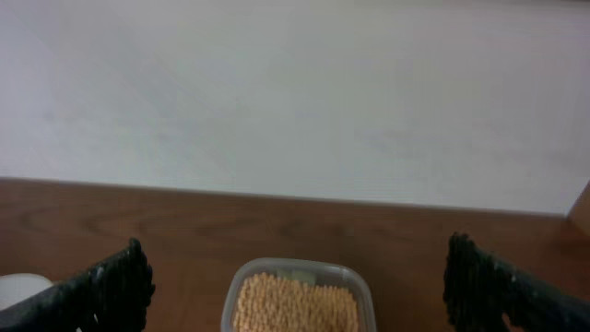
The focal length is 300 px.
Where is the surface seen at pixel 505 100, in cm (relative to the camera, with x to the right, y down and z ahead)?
(34.6, -10.4, 48.0)

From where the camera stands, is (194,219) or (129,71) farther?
(194,219)

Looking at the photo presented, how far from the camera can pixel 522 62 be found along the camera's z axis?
0.45m

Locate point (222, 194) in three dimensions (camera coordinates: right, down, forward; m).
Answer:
(-0.137, 0.059, 0.593)

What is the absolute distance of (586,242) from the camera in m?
0.53

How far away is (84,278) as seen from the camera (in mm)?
73

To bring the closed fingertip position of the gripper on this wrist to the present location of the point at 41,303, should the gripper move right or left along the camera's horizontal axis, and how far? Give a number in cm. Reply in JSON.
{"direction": "left", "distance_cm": 5.3}

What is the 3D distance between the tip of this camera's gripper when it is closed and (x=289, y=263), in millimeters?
291

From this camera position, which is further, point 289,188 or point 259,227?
point 289,188

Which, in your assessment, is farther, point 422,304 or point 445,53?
point 445,53

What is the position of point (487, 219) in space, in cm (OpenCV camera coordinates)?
(37.5, 10.5, 56.9)

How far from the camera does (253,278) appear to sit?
0.36 meters

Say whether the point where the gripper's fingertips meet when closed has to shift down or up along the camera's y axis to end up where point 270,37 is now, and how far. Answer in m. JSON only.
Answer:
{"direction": "up", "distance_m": 0.223}

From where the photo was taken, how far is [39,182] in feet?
1.94

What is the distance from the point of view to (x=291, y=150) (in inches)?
21.12

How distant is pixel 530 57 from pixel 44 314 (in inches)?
23.40

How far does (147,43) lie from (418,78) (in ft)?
1.38

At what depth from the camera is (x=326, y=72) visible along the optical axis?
18.30 inches

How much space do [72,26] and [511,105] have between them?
27.37 inches

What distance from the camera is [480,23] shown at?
42.4 cm

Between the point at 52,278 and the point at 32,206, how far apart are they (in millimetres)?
212

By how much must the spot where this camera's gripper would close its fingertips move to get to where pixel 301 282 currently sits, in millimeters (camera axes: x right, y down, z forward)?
(12, 111, 274)

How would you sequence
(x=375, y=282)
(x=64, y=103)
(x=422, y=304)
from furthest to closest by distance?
(x=64, y=103), (x=375, y=282), (x=422, y=304)

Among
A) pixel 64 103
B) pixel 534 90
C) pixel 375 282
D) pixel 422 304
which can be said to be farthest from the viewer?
pixel 64 103

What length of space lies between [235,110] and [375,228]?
321 mm

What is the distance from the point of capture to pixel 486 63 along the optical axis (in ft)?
1.48

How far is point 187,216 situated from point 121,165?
0.16 m
